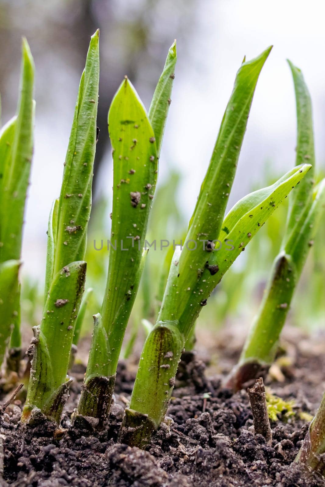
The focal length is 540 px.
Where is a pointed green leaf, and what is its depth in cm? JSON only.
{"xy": [128, 205], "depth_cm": 17.8}
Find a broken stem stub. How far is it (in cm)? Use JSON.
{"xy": [260, 410], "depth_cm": 19.1}
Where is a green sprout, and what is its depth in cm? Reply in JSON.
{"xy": [202, 260], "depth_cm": 18.1}
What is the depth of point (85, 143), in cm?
18.1
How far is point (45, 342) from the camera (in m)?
0.18
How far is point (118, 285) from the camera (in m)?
0.19
